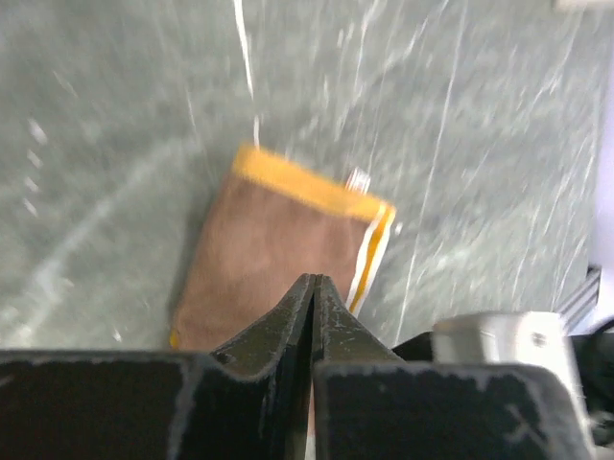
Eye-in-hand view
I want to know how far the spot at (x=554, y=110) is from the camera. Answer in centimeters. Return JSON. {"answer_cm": 46.9}
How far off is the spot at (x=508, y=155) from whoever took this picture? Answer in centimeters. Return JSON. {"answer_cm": 41.8}
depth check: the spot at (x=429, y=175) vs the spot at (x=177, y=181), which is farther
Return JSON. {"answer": "spot at (x=429, y=175)"}
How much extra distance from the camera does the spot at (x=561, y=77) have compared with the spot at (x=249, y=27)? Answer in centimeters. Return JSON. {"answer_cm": 25.1}
